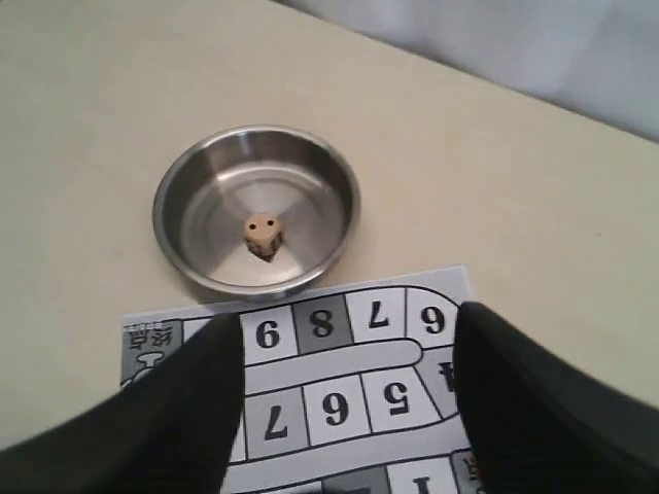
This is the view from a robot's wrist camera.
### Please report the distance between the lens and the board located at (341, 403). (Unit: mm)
389 millimeters.

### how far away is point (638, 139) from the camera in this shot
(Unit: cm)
53.7 centimeters.

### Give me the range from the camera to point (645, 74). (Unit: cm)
49.3 centimeters.

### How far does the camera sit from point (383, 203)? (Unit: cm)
49.2 centimeters.

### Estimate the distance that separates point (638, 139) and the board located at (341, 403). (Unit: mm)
415 millimeters.

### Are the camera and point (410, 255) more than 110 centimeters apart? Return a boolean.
False

